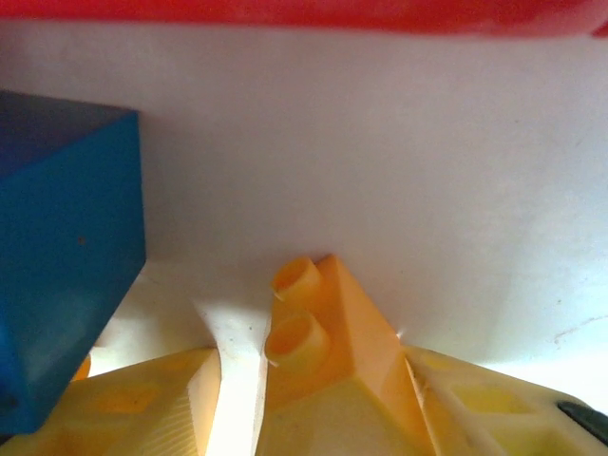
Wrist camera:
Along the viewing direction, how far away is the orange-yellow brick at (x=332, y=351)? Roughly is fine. 6 cm
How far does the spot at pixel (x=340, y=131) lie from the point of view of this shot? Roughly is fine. 7 cm
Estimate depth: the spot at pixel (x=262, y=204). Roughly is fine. 7 cm
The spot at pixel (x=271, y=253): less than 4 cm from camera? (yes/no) no
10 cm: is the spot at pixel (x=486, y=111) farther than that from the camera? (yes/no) no
